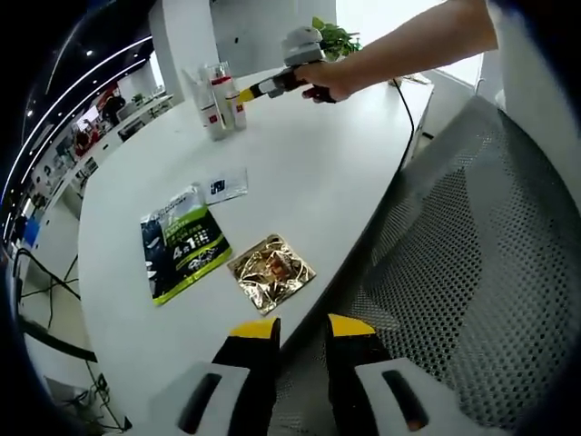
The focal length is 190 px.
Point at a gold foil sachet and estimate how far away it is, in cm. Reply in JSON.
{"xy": [270, 272], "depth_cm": 17.5}
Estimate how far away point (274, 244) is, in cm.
19.2
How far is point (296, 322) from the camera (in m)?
0.147
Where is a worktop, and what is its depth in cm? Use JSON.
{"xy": [300, 173], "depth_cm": 25.6}
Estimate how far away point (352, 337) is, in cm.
8.3
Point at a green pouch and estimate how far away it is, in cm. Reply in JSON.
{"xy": [182, 242], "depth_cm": 19.9}
